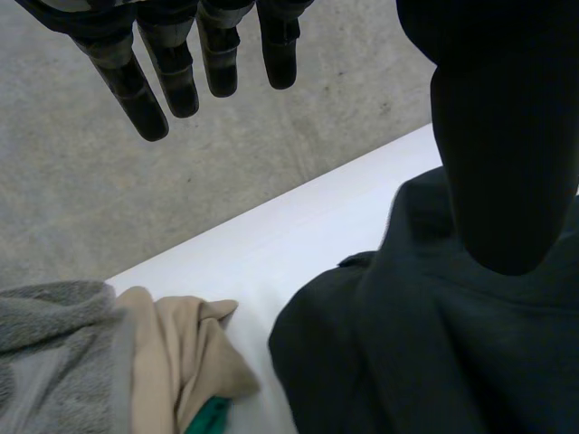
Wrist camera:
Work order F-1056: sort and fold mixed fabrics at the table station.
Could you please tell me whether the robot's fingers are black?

Yes, they are black.

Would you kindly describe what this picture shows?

A black robotic hand with its fingers spread is seen above a white surface holding dark, grey and beige fabrics, with a bare grey floor beyond it.

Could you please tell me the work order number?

F-1056

Depth to the point at 18,270, please.

58.9 cm

Is the point at 426,106 farther from the camera than the beige cloth seen at 181,353, or is it the other way around?

the point at 426,106

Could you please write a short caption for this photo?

A black robotic hand hovers over fabrics on a white surface.

